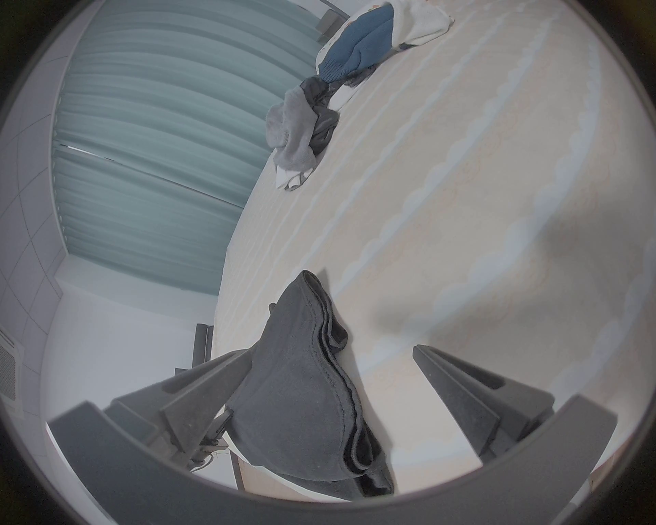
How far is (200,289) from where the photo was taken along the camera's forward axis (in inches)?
87.38

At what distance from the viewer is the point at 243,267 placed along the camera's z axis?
0.60 metres

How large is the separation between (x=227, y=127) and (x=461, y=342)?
1679mm

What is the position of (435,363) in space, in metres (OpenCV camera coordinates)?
(0.048, 0.045, 0.065)

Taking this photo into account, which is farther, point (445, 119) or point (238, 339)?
point (238, 339)

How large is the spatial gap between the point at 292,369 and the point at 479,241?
19.1 centimetres

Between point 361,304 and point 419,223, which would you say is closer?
point 419,223

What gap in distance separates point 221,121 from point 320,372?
1655 mm

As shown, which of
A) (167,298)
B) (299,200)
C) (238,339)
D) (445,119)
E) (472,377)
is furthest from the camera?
(167,298)

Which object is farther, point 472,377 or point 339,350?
point 339,350

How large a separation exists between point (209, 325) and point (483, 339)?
9.193 feet

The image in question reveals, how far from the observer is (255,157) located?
4.152ft

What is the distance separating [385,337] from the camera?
0.398ft

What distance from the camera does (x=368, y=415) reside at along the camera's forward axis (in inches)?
4.22

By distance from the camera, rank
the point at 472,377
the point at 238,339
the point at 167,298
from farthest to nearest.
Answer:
the point at 167,298 → the point at 238,339 → the point at 472,377

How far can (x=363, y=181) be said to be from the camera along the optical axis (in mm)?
189

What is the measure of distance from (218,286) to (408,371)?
274.2cm

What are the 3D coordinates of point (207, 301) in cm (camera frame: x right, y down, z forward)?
(-178.5, 57.4, 227.5)

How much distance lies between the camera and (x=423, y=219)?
121mm

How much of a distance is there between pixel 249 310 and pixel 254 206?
24.42 inches

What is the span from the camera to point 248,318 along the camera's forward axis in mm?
397

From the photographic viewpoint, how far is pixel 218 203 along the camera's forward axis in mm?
1458

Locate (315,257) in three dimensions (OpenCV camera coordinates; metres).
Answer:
(-0.016, -0.007, 0.227)
